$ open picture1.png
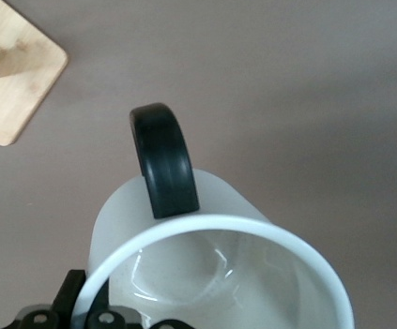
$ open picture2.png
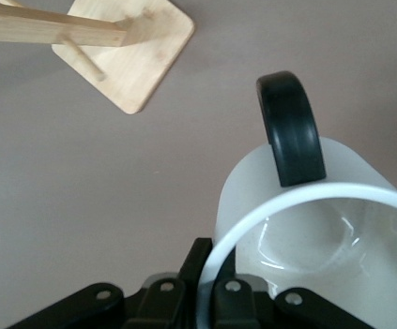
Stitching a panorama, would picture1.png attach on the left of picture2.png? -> no
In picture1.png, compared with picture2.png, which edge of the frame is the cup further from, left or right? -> right
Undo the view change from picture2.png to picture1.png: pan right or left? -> left
